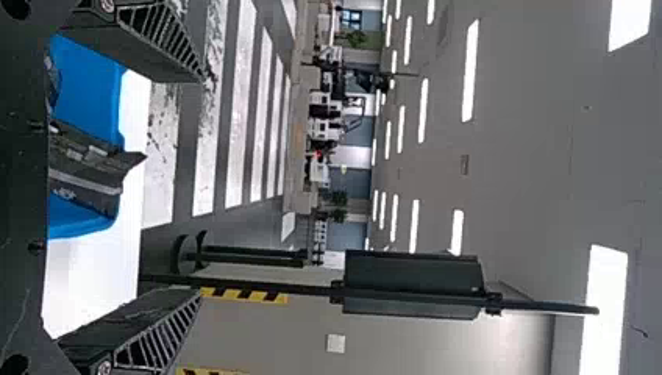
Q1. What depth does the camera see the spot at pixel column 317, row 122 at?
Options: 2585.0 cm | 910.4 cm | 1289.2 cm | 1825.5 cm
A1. 910.4 cm

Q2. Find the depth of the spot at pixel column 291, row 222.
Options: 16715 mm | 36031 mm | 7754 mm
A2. 7754 mm

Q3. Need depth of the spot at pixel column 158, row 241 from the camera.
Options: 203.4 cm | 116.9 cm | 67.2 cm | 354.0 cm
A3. 203.4 cm

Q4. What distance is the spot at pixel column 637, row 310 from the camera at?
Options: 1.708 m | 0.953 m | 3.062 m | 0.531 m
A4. 1.708 m

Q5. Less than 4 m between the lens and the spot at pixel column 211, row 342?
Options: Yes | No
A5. Yes

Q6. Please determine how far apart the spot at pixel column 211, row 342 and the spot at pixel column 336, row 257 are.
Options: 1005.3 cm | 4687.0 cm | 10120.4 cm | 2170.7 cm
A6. 1005.3 cm

